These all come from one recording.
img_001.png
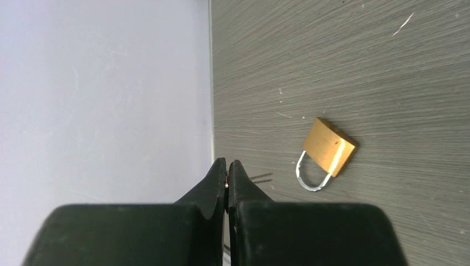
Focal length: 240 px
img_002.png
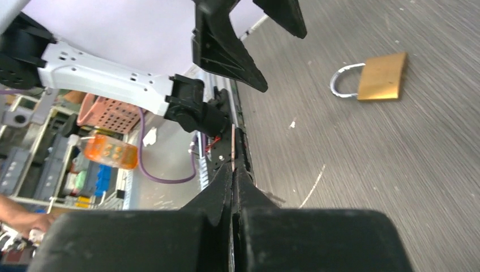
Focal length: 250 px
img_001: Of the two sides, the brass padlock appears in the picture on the right.
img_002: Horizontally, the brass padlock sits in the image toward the right.
